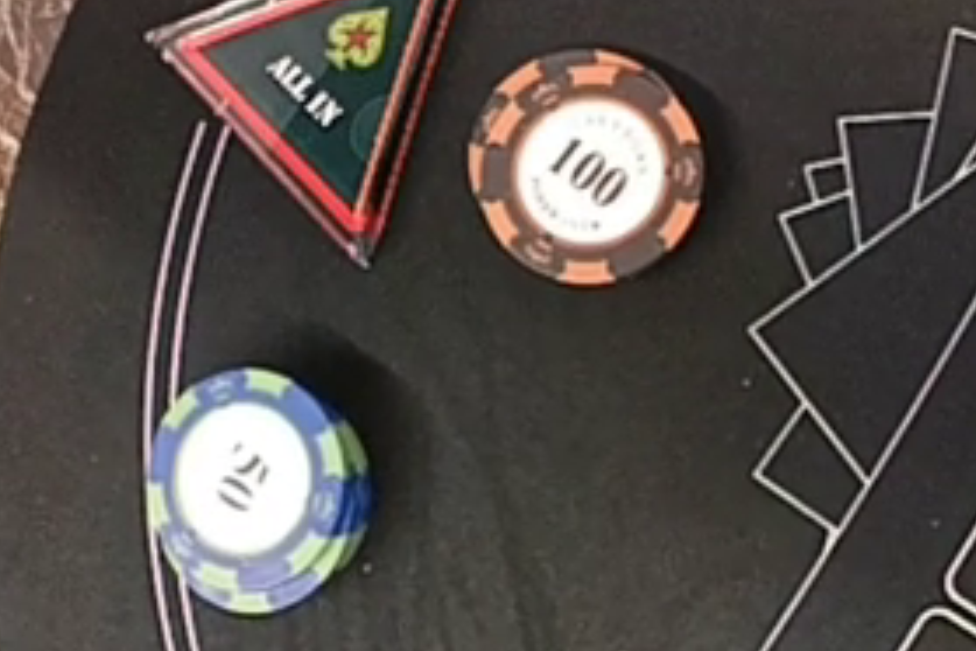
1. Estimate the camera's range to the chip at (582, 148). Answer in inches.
Around 8.2 inches
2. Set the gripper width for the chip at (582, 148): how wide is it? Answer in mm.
Around 40 millimeters
